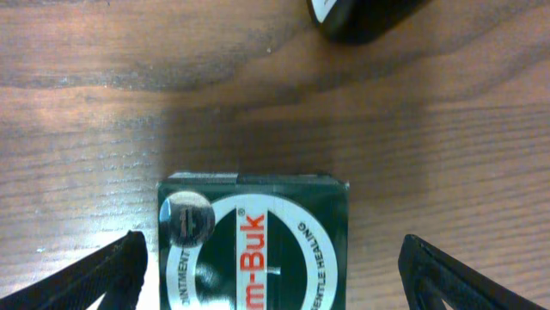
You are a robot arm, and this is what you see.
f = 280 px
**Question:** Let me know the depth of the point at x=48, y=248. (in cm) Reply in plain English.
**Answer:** I'd say 11.0 cm.

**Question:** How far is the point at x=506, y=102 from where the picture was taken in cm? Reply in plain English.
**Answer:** I'd say 11.8 cm.

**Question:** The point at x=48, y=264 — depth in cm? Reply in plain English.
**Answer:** Roughly 11.0 cm from the viewpoint.

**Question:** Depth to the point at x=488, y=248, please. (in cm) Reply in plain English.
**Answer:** Looks like 12.3 cm.

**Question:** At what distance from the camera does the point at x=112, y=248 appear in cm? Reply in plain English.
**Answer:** It's roughly 7.8 cm from the lens.

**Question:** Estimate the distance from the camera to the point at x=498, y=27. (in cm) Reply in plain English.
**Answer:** Its depth is about 11.5 cm.

